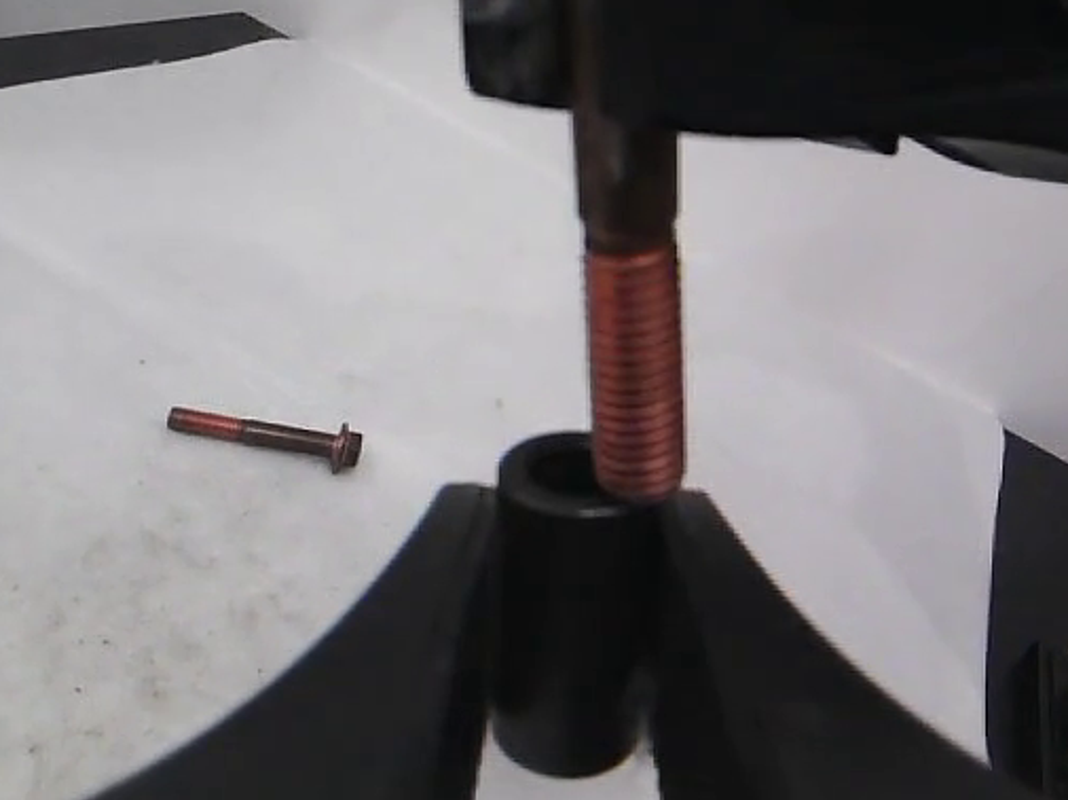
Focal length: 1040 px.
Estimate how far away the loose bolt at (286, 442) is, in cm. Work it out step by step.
True span ≈ 7.1 cm
Edges: (172, 430), (359, 450)
Span in pixels = sqrt((359 - 172)^2 + (450 - 430)^2) = 188 px
Depth = focal length * true span / span in pixels = 1040 * 7.1 / 188 = 39.3 cm
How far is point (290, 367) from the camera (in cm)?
46.7
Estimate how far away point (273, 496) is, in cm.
39.6
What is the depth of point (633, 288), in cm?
9.4
